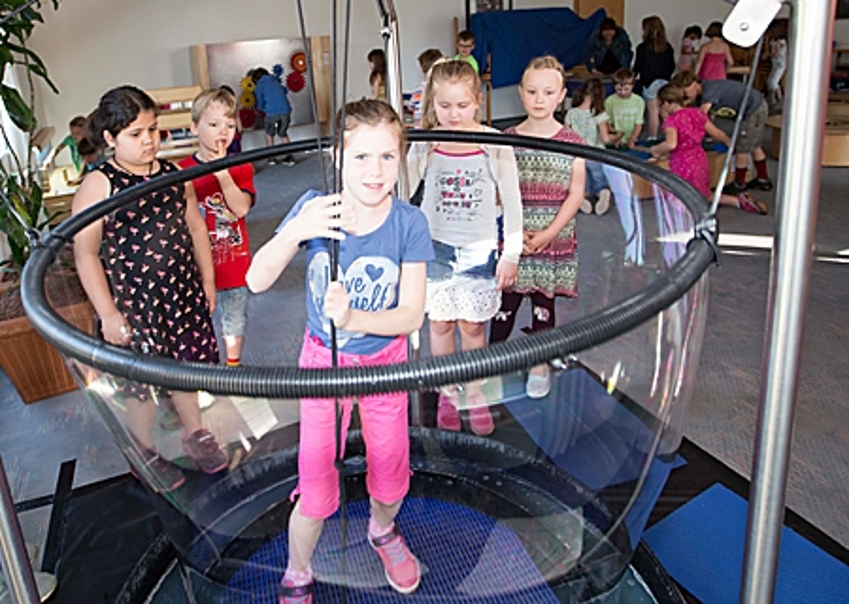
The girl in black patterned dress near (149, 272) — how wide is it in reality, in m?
It's about 0.37 m across.
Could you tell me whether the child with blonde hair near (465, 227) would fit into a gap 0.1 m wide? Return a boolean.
false
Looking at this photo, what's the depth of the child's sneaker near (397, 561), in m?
It's 3.29 m away.
